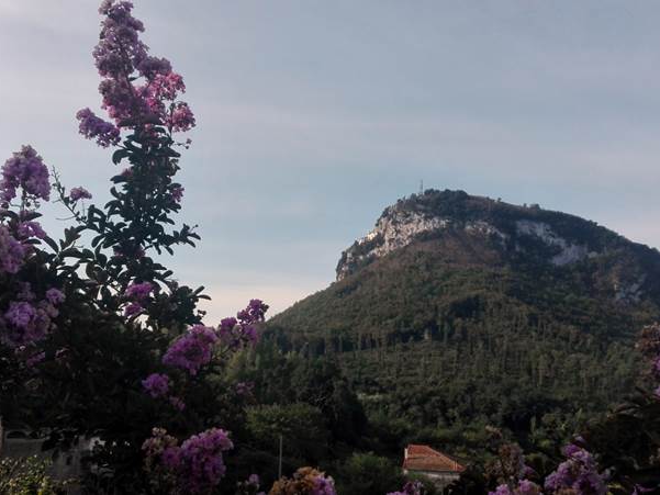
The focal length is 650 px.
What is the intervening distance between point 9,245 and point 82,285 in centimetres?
79

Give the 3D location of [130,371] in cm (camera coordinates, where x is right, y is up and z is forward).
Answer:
(-146, -91, 472)

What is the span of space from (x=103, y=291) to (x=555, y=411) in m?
59.9

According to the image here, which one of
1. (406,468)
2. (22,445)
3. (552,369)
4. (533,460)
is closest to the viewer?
(533,460)

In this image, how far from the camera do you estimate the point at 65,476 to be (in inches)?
616

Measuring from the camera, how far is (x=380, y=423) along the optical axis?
172ft

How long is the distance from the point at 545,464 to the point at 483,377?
70219 millimetres

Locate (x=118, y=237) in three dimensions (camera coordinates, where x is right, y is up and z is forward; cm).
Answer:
(-191, 9, 582)

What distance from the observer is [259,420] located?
35741mm

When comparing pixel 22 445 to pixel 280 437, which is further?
pixel 280 437

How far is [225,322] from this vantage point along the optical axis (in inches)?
217

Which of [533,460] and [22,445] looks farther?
[22,445]

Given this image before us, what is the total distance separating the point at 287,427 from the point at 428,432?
63.2ft

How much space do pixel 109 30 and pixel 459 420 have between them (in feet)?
179

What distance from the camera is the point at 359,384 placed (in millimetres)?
69815

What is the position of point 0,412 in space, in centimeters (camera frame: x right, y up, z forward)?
(-233, -117, 454)

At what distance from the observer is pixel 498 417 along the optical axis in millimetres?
54828

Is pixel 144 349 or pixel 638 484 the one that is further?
pixel 144 349

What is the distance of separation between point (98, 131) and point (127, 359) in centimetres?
248

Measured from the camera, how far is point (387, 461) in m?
32.1

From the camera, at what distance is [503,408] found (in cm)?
5777

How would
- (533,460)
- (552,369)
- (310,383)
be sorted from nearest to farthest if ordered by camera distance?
(533,460) < (310,383) < (552,369)

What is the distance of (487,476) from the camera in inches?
187
